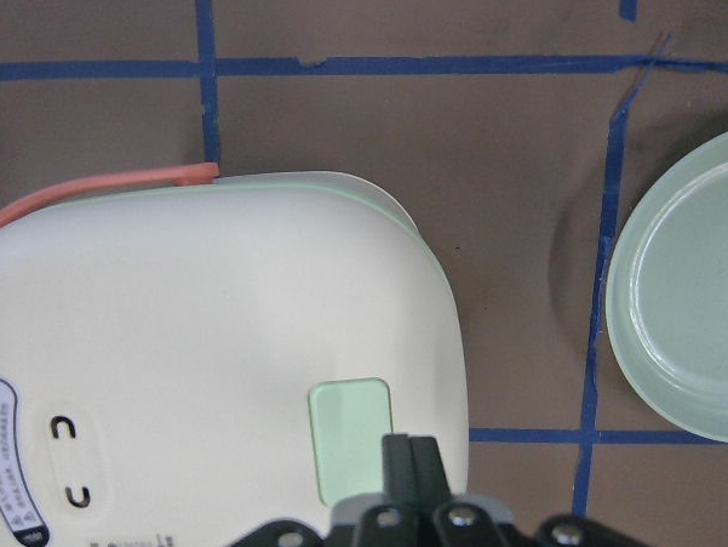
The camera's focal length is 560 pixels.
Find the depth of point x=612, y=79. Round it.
32 cm
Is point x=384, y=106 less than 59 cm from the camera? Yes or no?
Yes
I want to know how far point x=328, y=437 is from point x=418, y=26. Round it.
25 cm
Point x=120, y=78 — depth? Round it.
34 cm
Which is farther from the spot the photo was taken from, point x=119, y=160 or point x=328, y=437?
Point x=119, y=160
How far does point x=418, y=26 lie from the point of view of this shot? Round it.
32 cm
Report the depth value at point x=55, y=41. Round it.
33 cm
